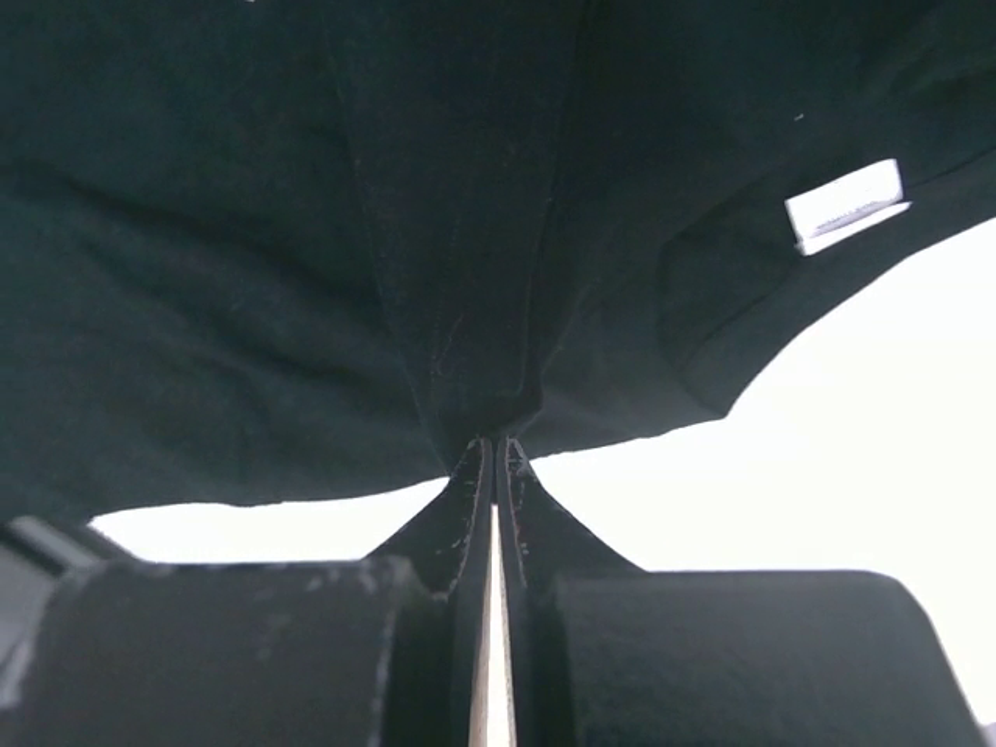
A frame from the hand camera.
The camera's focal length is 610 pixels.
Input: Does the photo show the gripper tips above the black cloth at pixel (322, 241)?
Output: no
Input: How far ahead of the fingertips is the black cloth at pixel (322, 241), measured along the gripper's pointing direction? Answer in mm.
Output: 88 mm
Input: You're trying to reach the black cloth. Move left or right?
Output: left
